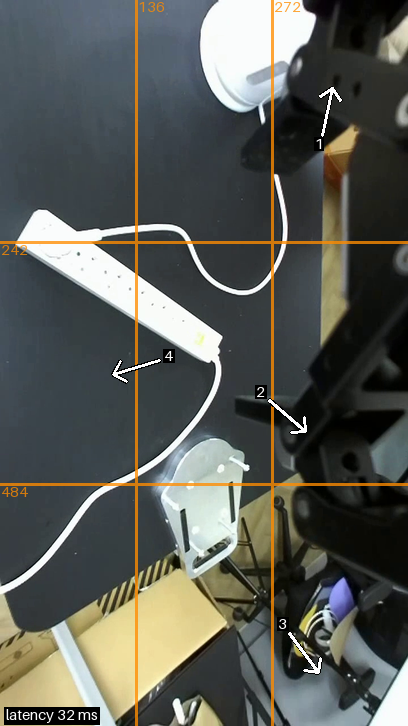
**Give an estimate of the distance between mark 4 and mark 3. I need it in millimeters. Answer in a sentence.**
The Euclidean distance from mark 4 to mark 3 measures 2090 millimeters.

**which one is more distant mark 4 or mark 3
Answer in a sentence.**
In terms of distance to the camera, between mark 4 and mark 3 the larger belongs to mark 3.

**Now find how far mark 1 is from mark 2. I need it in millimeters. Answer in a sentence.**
The estimated distance from mark 1 to mark 2 is 80 millimeters.

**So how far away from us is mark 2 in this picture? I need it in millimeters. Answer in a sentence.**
From where the picture was taken, mark 2 is about 109 millimeters away.

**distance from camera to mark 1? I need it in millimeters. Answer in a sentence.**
The distance between the lens and mark 1 is 92 millimeters.

